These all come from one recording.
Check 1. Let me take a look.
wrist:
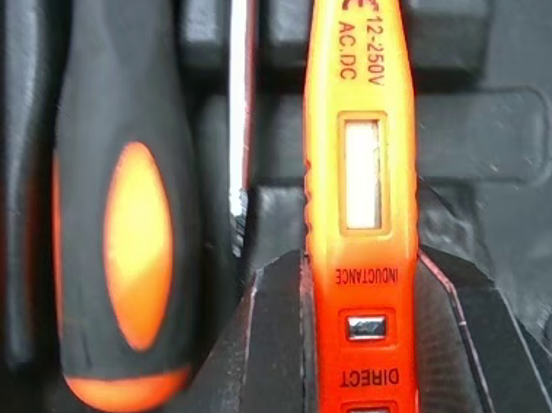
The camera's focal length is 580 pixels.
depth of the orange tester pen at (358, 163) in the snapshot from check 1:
93 mm
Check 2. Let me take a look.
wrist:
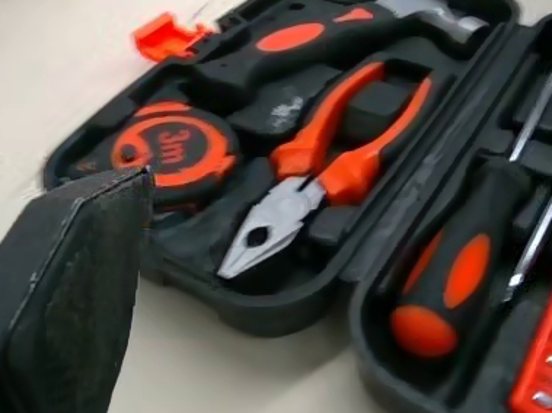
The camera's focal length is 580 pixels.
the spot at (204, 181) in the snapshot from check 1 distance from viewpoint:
111 mm
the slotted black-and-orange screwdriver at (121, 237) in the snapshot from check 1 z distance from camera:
102 mm
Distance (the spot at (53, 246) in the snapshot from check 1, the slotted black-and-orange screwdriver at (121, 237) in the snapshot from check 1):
20 mm
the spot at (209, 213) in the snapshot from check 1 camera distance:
110 mm
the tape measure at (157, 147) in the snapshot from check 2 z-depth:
254 mm
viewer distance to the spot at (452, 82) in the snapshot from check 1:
107 mm
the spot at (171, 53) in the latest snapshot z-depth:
325 mm
